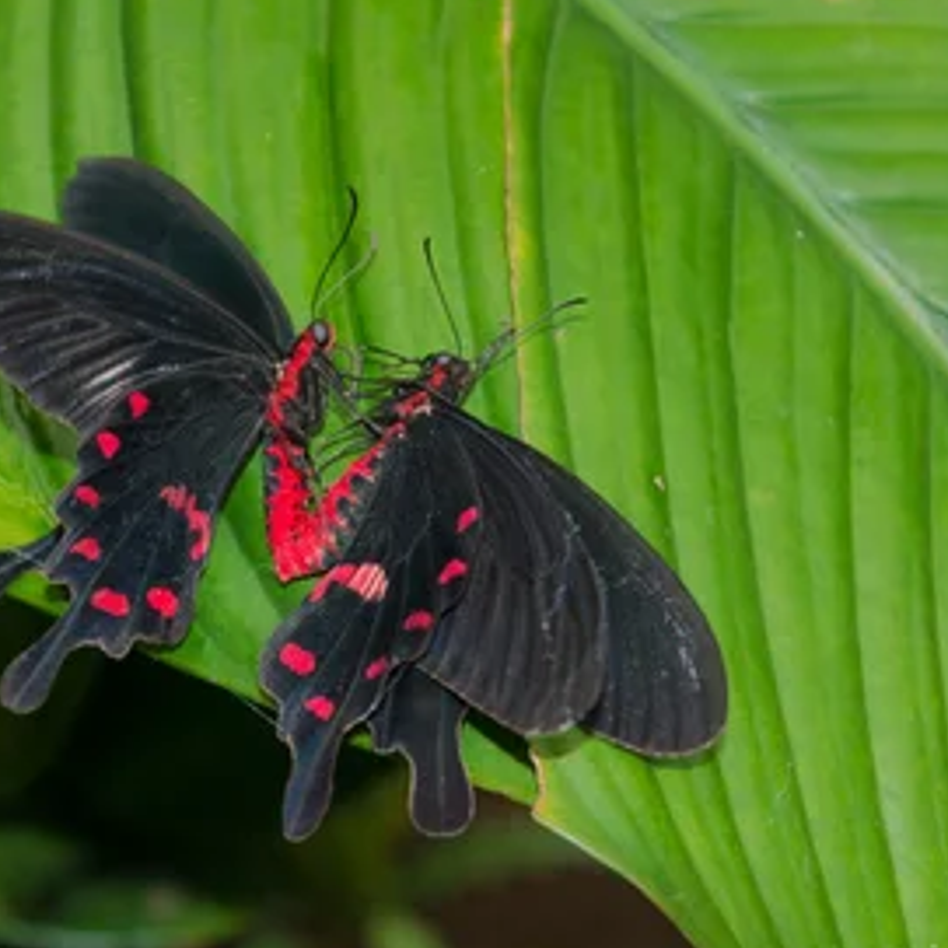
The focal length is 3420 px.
need distance the mating butterfly pair at column 376, row 543 to the red and black butterfly at column 131, row 390
Measure in cm. Just about 3.6 cm.
